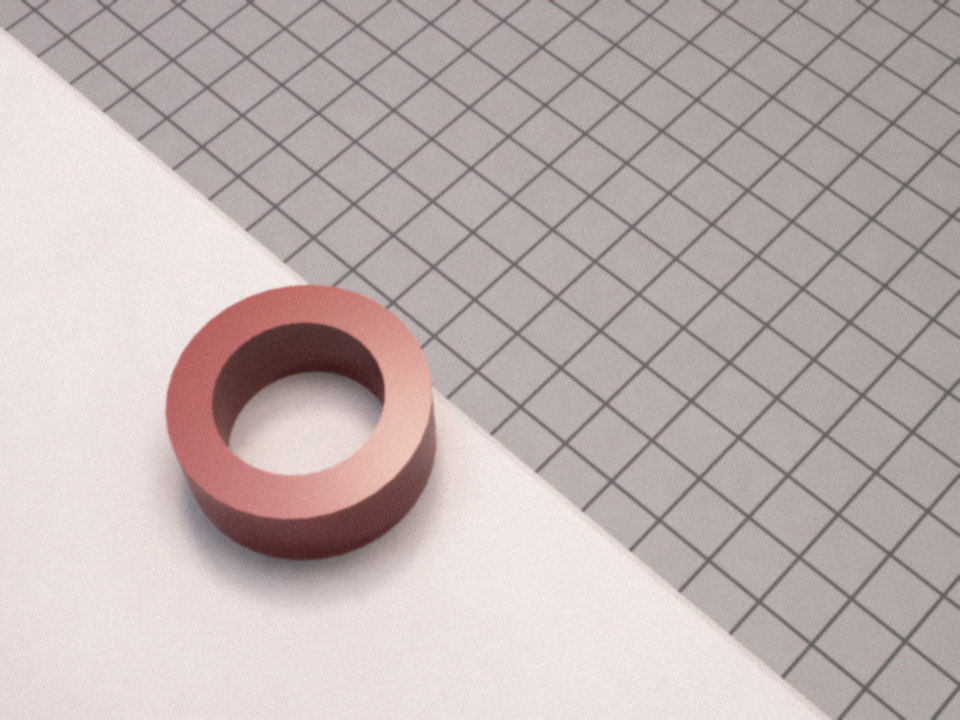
For point (300, 264) and point (366, 570), whose distance to the camera is larger?
Point (300, 264) is farther.
Distance between point (247, 469) and point (640, 145) please
Just about 112.1 cm.
please estimate depth for point (442, 381)
Maybe 123.9 cm.
Not the pixel distance, the real one: how far is point (299, 529) from point (442, 381)?
About 96.9 cm apart.
Tell me the distance from the viewpoint to point (640, 145).
It's 135.6 cm away.
How far from the camera would you say point (386, 334) is?
The depth is 28.5 cm.
What depth would a depth sensor at the camera report for point (299, 529)?
The depth is 27.0 cm.
distance camera point (247, 469)
That's 27.1 cm.
